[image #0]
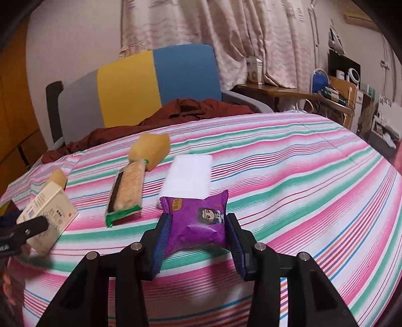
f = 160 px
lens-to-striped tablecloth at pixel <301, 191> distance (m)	0.17
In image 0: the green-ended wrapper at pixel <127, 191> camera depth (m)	0.17
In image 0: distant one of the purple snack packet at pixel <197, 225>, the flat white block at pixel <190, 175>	flat white block
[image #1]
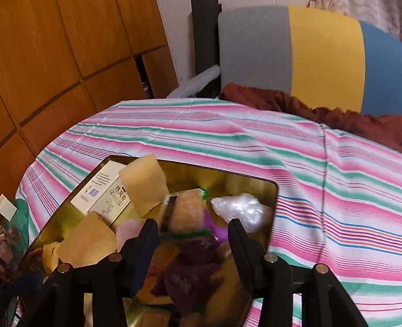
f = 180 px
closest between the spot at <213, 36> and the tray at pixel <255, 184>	tray at pixel <255, 184>
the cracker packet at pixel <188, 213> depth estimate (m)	0.18
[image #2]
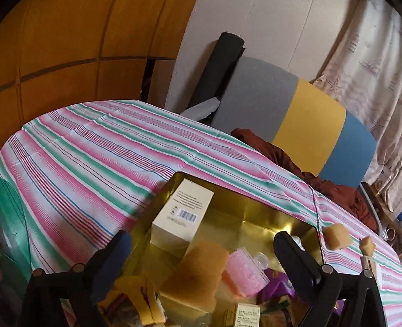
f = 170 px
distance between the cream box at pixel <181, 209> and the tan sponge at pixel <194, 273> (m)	0.08
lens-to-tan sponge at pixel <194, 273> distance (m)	0.14
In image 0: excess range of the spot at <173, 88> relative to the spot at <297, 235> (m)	0.67
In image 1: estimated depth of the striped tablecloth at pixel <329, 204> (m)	0.19
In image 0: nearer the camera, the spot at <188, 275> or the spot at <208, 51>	spot at <188, 275>
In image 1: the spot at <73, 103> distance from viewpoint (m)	0.67
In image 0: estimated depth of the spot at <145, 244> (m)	0.07
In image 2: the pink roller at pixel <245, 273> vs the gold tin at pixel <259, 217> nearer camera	pink roller
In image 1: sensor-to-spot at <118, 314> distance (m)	0.04
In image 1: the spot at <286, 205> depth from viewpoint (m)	0.21
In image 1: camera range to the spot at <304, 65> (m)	0.65
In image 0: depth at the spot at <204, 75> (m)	0.80
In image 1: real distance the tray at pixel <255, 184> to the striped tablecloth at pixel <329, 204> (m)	0.12
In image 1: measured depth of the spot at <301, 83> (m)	0.70
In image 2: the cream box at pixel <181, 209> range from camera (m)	0.21
